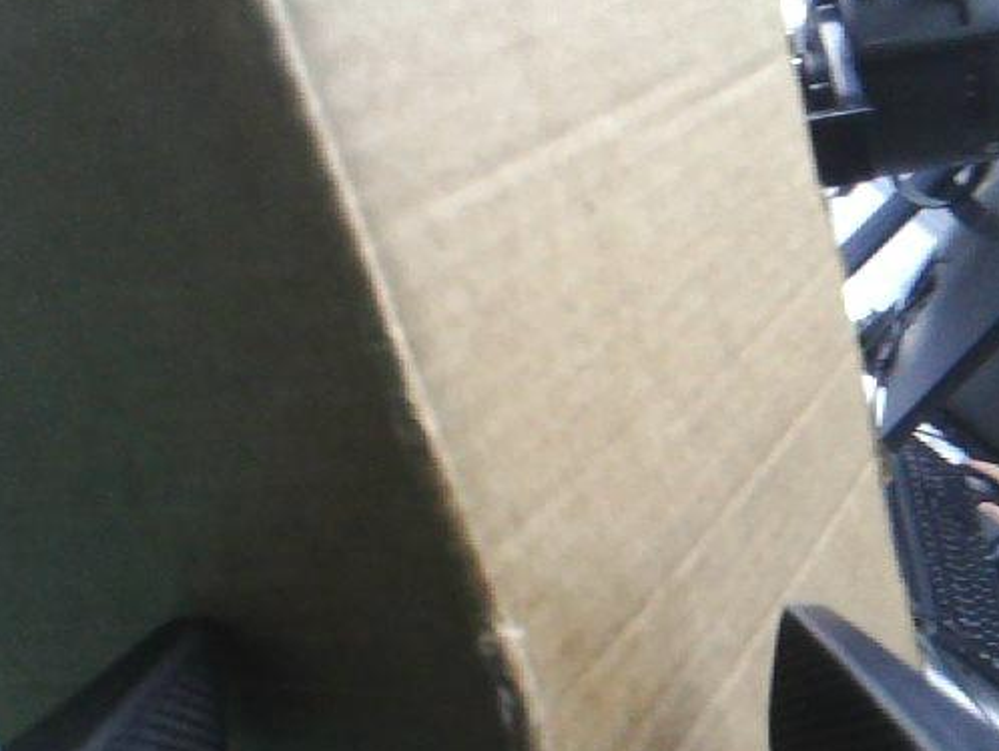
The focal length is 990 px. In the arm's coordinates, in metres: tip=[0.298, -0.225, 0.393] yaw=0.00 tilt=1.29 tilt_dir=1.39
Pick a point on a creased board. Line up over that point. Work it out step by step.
Creased board: pixel (618, 390)
Where the gripper would land: (502, 683)
Gap right in the picture ≈ -0.001 m
Gap up in the picture ≈ 0.024 m
Picture right, in the arm's axes = (cos(yaw), sin(yaw)) = (cos(0.00), sin(0.00)) = (1.000, 0.000)
Picture up, in the arm's axes = (-sin(yaw), cos(yaw)) = (0.000, 1.000)
Move = gap right * picture right + gap up * picture up = -0.001 * (1.000, 0.000) + 0.024 * (0.000, 1.000) = (-0.001, 0.024) m
Target = tip + move = (0.298, -0.225) + (-0.001, 0.024) = (0.297, -0.201) m
Distance to move = sqrt((-0.001)^2 + 0.024^2) = 0.024 m
Lined up before the move (within 0.02 m)? 0.024 >= 0.02, so no
